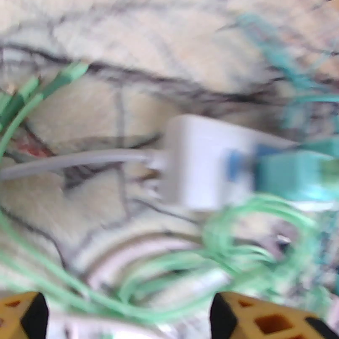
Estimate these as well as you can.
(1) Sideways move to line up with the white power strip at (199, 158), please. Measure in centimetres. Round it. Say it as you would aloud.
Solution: Four centimetres to the right
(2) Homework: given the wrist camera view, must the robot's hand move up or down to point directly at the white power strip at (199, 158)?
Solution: Up
